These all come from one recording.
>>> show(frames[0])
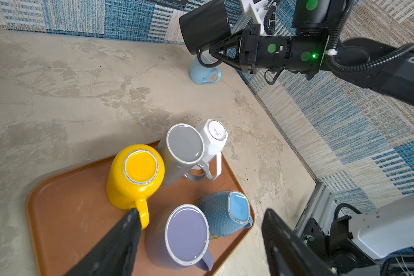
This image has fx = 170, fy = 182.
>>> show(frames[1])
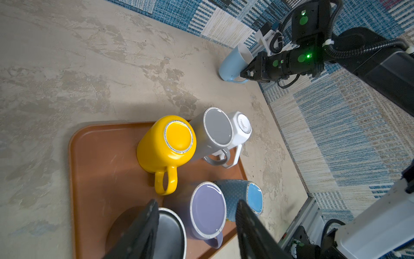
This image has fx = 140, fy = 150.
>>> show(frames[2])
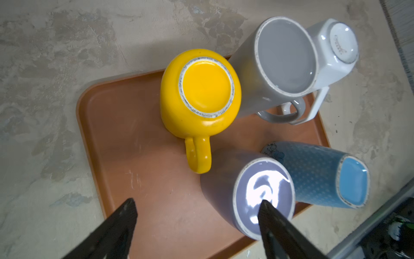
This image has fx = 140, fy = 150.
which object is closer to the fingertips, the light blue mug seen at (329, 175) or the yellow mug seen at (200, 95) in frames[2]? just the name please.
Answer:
the yellow mug
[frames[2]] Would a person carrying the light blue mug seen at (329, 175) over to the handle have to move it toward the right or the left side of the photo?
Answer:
left
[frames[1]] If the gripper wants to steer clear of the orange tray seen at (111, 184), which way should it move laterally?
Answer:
right
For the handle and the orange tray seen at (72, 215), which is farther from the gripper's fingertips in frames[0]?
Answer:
the orange tray
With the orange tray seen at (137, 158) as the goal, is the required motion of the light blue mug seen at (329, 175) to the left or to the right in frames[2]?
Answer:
left
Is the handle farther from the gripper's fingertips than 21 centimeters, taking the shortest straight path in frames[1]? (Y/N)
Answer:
N
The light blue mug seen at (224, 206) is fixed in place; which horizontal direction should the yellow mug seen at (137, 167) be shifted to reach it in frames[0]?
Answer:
right
